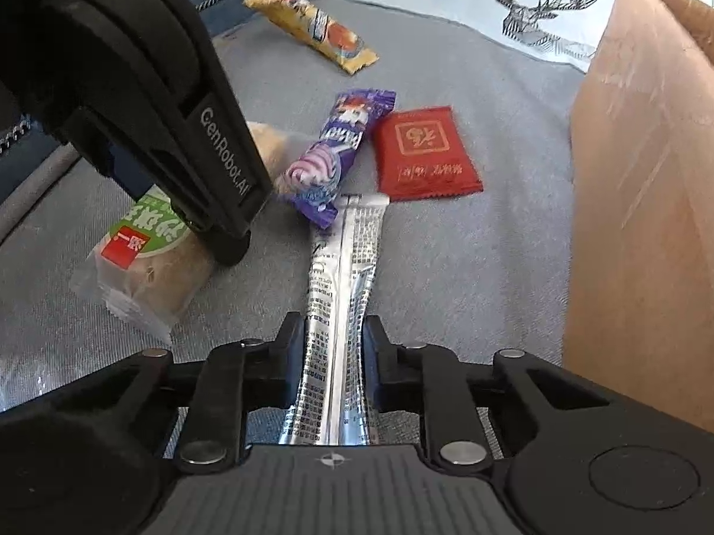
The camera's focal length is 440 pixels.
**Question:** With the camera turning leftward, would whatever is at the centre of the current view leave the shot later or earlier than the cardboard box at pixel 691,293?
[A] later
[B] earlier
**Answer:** [A] later

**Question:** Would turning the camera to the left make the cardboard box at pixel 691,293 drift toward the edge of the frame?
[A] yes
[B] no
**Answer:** [A] yes

